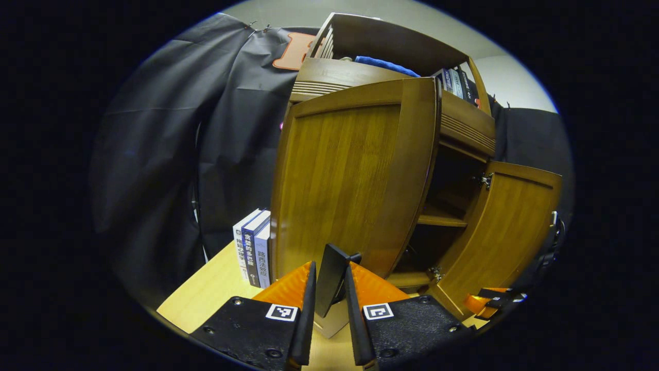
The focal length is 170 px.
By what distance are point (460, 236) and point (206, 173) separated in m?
0.923

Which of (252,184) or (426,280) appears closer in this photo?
(426,280)

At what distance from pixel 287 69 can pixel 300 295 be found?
898mm

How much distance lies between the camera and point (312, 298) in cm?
8.2

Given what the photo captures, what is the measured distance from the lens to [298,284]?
0.095m

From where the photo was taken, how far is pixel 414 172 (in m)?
0.111

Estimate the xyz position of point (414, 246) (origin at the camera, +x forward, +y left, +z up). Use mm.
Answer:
(640, -387, -309)

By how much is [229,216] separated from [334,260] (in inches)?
25.77

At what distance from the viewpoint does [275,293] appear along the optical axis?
8.1 centimetres

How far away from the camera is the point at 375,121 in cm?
14.5

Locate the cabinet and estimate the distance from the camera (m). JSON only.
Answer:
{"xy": [453, 128], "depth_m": 0.281}

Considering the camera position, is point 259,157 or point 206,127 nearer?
point 206,127

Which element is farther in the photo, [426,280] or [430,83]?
[426,280]

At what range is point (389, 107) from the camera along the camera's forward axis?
12.8 centimetres

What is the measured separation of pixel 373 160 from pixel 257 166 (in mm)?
612

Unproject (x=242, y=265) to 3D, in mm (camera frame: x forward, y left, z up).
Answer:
(405, 268, -275)

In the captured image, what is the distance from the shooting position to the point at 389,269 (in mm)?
124

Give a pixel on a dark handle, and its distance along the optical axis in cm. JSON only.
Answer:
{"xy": [332, 275], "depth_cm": 14.6}

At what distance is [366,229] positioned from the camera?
0.502 ft
